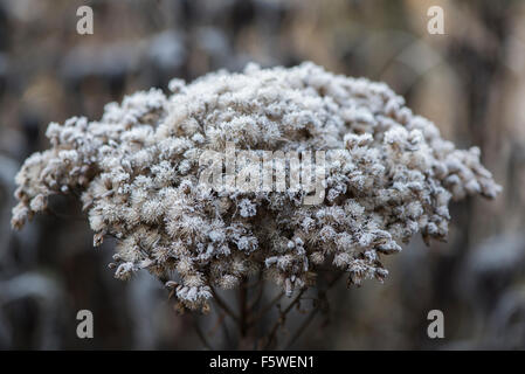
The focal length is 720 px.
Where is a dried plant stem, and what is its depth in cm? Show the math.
Location: (223, 305)
Opposite edges: (211, 288), (237, 321)
Apparent span = √((237 - 211)² + (321 - 288)²) = 42 px
True span ≈ 1.2 cm
Depth = focal length × true span / apparent span = 720 × 1.2 / 42 = 20.6 cm
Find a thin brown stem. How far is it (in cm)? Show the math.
Location: (282, 319)
Opposite edges: (264, 348), (303, 289)
Apparent span = √((303 - 264)² + (348 - 289)²) = 71 px
True span ≈ 2.0 cm
Depth = focal length × true span / apparent span = 720 × 2.0 / 71 = 20.3 cm
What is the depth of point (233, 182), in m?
0.178
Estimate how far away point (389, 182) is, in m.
0.191
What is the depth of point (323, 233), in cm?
17.4
